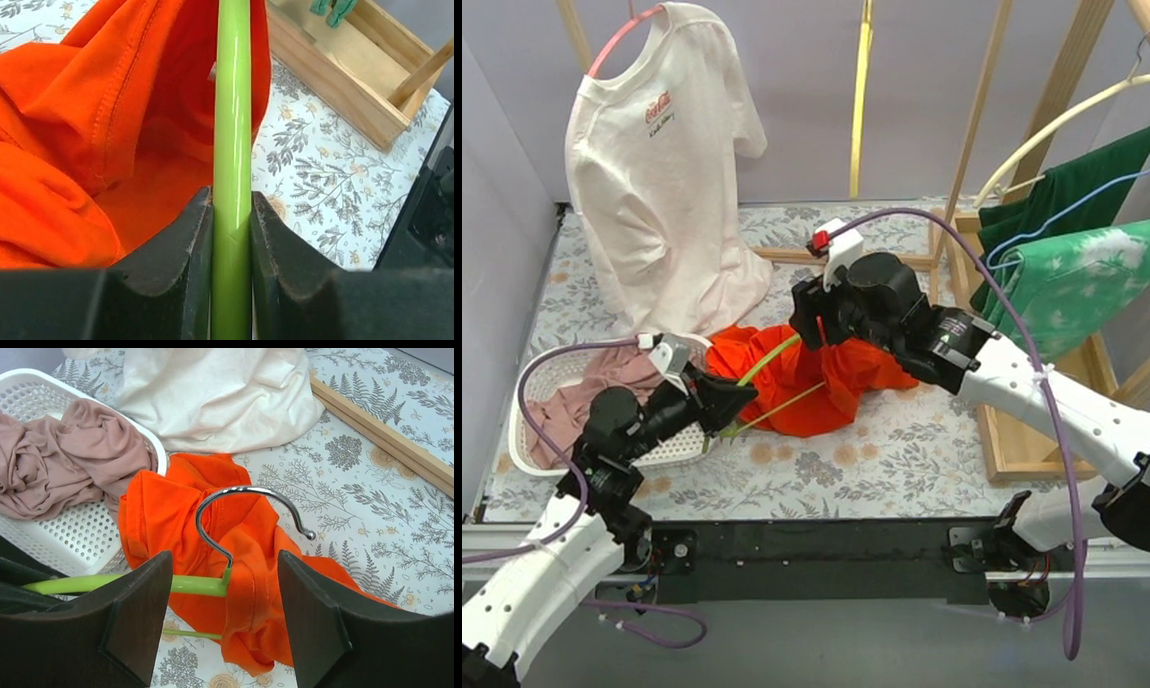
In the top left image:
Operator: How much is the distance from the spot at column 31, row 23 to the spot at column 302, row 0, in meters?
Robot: 0.419 meters
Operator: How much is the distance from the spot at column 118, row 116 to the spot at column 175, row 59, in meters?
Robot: 0.046 meters
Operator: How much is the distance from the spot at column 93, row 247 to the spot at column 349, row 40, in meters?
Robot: 0.560 meters
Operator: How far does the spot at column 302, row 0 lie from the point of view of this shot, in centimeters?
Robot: 66.0 centimeters
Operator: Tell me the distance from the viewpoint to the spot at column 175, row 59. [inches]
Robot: 9.5 inches
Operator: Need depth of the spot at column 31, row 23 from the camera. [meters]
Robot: 0.417 meters
